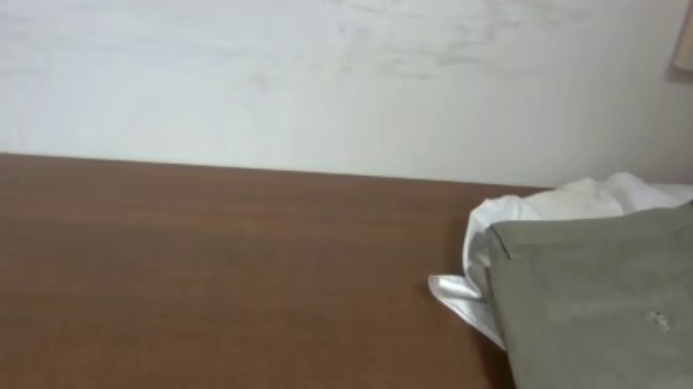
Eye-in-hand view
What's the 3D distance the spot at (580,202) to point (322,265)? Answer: Around 26.6 centimeters
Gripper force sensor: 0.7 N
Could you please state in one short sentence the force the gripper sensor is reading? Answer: The gripper force sensor is reading 0.7 N.
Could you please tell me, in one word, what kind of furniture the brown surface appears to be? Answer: Table
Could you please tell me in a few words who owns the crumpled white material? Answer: Sorry, the photo can't show that.
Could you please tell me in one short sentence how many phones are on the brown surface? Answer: There are no phones on the brown surface.
